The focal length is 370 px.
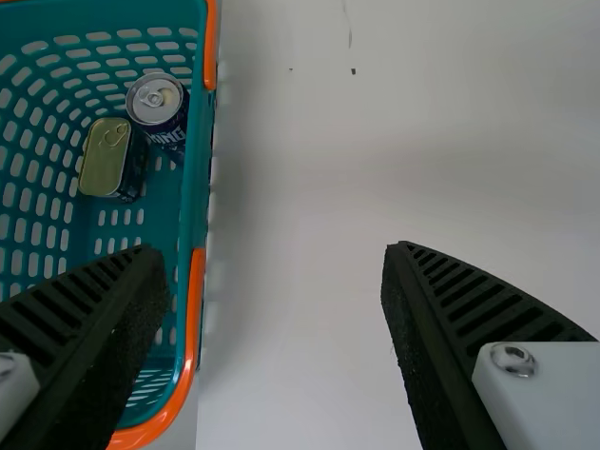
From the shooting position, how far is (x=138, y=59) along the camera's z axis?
16.07 inches

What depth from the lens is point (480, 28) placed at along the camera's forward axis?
0.334 m

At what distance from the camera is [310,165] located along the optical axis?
320 millimetres

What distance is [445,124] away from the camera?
0.317 m

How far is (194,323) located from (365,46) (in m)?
0.283

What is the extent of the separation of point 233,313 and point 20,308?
0.222m

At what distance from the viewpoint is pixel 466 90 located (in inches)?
12.67

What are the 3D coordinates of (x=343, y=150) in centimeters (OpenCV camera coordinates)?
(3.8, -6.4, 32.0)

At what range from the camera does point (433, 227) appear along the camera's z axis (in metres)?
0.298

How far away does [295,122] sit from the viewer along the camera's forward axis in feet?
1.083

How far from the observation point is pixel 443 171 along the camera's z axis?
30.8 centimetres

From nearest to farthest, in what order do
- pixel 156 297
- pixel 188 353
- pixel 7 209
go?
pixel 156 297
pixel 188 353
pixel 7 209

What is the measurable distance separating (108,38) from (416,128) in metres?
0.327

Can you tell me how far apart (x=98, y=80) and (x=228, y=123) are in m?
0.217

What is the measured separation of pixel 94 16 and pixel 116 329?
39.1 cm

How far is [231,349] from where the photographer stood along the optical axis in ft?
0.956

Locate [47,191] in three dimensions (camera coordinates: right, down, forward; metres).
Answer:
(-0.292, -0.038, 0.422)

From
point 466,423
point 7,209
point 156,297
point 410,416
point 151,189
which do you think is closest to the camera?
point 466,423

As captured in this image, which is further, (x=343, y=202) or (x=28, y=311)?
(x=343, y=202)

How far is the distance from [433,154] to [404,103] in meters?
0.054

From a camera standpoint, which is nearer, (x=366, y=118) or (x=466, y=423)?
(x=466, y=423)

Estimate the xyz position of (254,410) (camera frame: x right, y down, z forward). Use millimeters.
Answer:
(-34, 140, 280)

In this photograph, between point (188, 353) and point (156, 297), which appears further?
point (188, 353)
